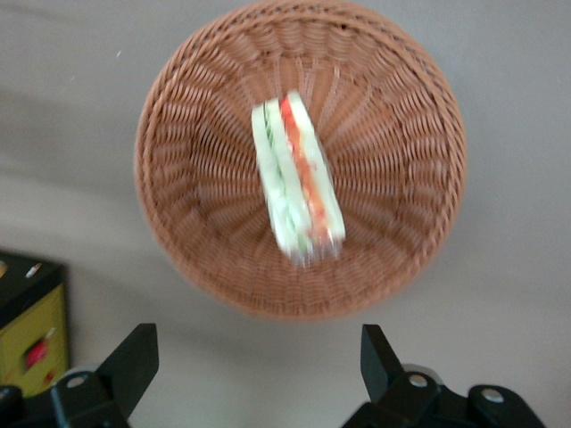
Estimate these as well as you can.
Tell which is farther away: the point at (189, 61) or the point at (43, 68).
The point at (43, 68)
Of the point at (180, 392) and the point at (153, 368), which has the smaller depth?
The point at (153, 368)
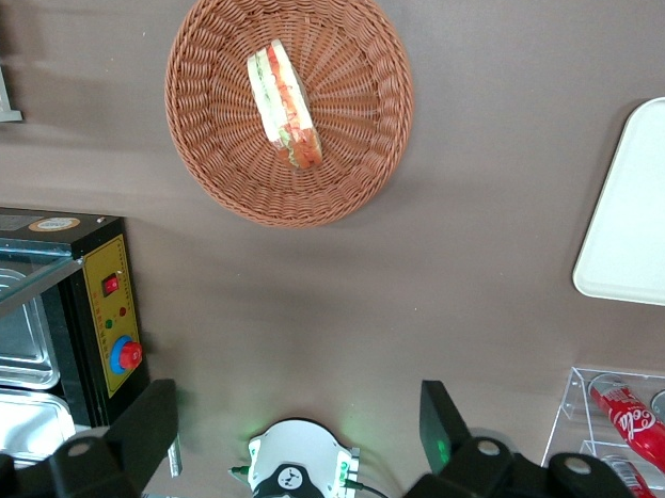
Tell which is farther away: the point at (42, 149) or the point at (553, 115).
The point at (42, 149)
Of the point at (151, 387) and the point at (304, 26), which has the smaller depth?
The point at (151, 387)
